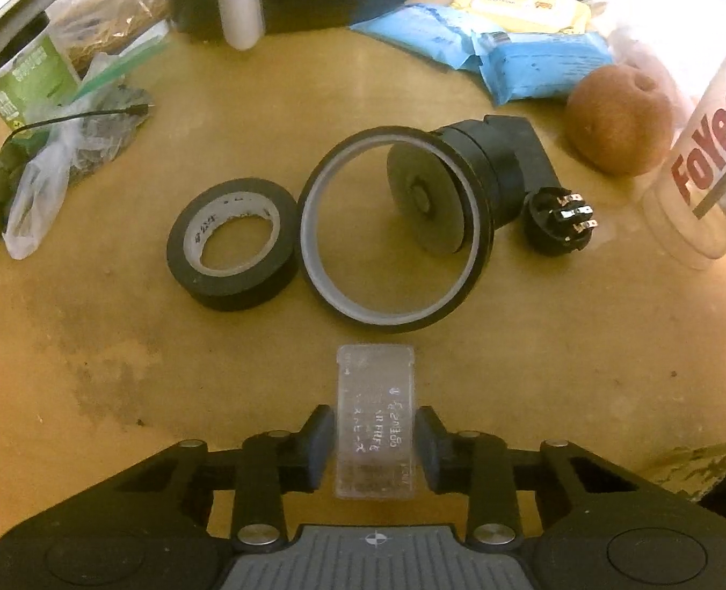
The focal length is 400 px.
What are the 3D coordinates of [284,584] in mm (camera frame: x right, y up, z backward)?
(-12, -42, -46)

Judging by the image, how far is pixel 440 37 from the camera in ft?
0.89

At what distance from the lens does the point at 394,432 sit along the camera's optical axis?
144 millimetres

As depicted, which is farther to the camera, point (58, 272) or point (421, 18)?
point (421, 18)

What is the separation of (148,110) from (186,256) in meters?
0.18

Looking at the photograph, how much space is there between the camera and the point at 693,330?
177mm

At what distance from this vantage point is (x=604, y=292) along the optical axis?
0.622 ft

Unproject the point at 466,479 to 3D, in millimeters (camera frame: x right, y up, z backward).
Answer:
(27, -48, -94)

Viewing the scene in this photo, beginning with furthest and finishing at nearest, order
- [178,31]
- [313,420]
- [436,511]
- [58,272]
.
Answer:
[178,31]
[58,272]
[436,511]
[313,420]

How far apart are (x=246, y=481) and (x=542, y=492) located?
0.229 feet

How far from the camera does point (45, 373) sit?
181 mm

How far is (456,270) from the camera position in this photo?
0.20m

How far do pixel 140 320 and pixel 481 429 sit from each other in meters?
0.18

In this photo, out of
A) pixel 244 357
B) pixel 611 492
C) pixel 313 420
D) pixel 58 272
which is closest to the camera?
pixel 611 492

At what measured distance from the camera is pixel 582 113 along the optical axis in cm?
20.7

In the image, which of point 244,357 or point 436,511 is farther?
point 244,357

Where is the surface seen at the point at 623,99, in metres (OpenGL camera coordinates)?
(0.155, 0.122, -0.183)

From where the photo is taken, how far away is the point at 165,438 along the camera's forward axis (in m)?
0.17

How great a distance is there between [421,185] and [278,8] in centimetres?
26.6

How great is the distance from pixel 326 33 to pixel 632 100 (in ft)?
0.88

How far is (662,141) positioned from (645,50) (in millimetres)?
128

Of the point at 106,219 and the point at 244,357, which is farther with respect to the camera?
the point at 106,219

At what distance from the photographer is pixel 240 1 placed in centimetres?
22.9
